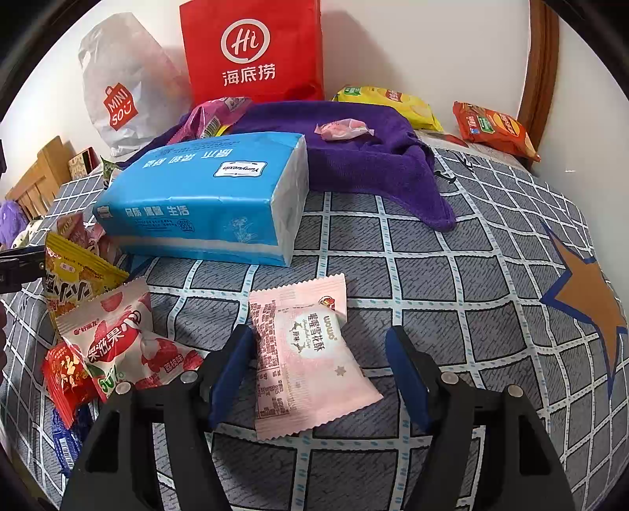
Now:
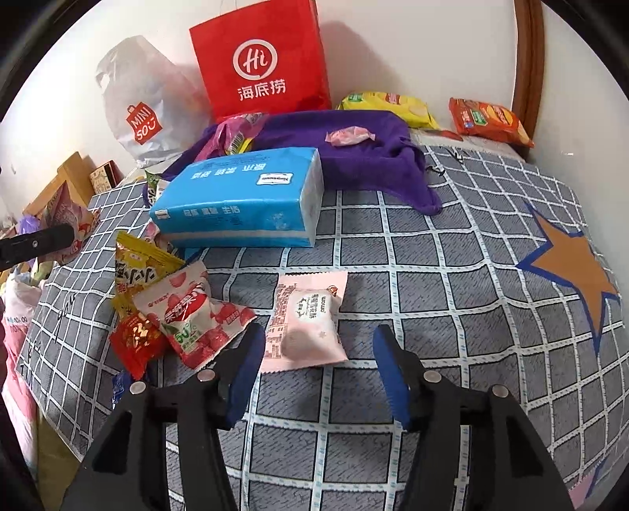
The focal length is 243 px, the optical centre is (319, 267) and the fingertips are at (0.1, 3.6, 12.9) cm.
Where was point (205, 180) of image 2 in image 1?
[158, 169]
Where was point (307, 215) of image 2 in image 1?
[281, 223]
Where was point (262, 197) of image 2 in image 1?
[218, 193]
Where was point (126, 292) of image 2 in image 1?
[56, 311]
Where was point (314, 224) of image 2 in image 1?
[292, 235]
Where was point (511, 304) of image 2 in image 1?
[539, 352]
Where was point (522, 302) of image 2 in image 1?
[547, 348]
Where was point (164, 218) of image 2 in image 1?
[106, 217]
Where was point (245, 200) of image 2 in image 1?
[196, 197]
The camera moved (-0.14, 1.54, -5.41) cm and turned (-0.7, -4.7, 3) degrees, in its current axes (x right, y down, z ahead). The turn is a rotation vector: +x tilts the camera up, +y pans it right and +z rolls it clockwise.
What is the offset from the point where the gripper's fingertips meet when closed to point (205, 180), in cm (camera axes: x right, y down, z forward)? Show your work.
Match in image 1: (158, 169)
Lens distortion: too large to triangulate
Depth by eye ≈ 19.0 cm
Right of the camera ≈ -10.2 cm
Down from the camera ≈ -7.8 cm
Offset = (right, down, depth) - fingertips = (-10.2, -7.8, 19.0) - (0.1, 3.6, 12.9) = (-10.3, -11.4, 6.1) cm
Between the fingers? no
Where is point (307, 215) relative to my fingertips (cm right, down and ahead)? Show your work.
Match in image 1: (281, 223)
Lens distortion: small
With the camera's turn undone = (281, 223) rotated by (0.7, 4.7, -3) degrees = (299, 222)
Parallax in x = 299 - 307 = -8 px, too small to triangulate
Depth by eye ≈ 17.7 cm
Right of the camera = (x - centre x) * depth / focal length = (307 - 319) * 17.7 / 243 = -0.9 cm
Down from the camera = (y - centre y) * depth / focal length = (215 - 267) * 17.7 / 243 = -3.8 cm
Offset = (right, down, depth) - fingertips = (-0.9, -3.8, 17.7) - (0.1, 3.6, 12.9) = (-1.0, -7.4, 4.8) cm
Between the fingers? no
